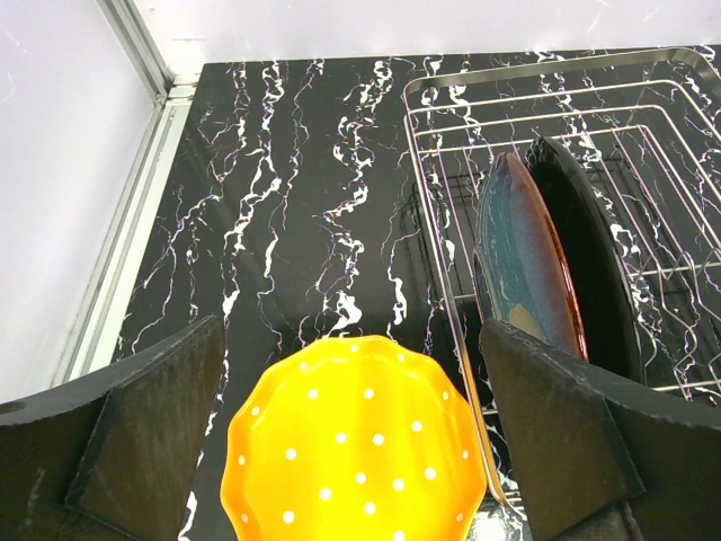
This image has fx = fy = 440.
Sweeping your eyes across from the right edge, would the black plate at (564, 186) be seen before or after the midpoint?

before

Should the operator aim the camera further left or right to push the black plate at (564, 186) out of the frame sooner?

left

